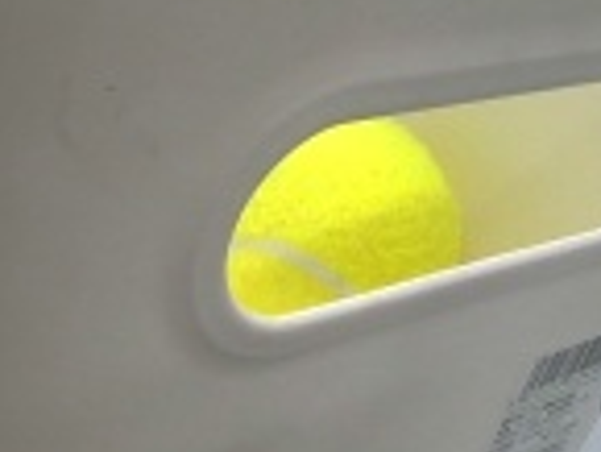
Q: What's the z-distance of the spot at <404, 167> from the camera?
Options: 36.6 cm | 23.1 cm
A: 23.1 cm
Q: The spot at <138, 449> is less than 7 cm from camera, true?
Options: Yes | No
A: No
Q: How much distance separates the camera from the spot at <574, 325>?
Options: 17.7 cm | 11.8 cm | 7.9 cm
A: 17.7 cm
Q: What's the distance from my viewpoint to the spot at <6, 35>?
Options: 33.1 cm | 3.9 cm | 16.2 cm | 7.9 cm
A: 7.9 cm
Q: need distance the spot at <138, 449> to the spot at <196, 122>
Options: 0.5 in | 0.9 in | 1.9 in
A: 1.9 in
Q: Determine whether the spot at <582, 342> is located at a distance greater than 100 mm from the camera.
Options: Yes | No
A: Yes
